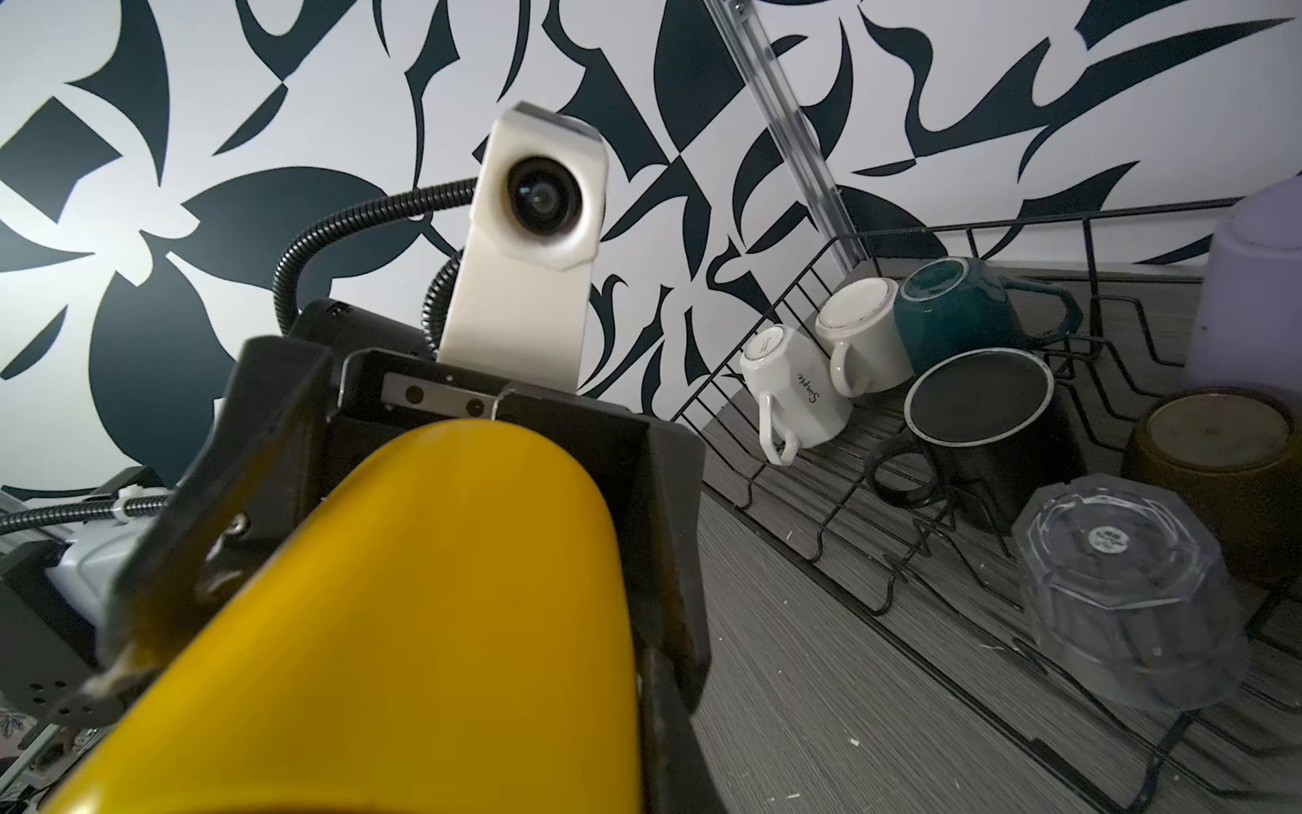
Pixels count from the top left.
Estimate how far from the lens the black mug @ <987, 425> is. (Unit: centimetres) Tell me briefly.
27.1 cm from the camera.
Looking at the white mug @ <784, 363>, how wide is it? (Unit: centimetres) Tell me briefly.
I'd say 7.5 cm.
Measure longest side of the white mug @ <784, 363>. (Unit: centimetres) Tell me briefly.
It's about 12.2 cm long.
